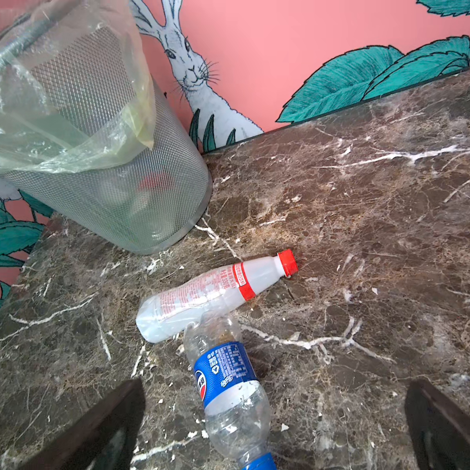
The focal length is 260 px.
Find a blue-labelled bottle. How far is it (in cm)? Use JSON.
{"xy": [230, 389], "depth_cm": 24.4}
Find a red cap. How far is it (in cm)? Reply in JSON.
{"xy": [285, 257], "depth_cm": 32.7}
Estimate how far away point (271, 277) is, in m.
0.326
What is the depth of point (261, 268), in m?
0.323
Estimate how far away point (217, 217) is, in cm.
45.1
